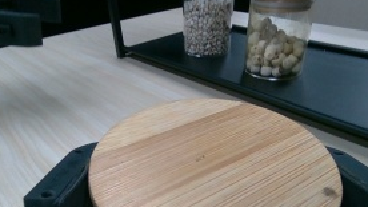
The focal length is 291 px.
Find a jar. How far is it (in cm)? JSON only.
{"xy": [215, 180], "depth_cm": 7.3}
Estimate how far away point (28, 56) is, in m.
0.504
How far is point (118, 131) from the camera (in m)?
0.091
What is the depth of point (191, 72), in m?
0.386
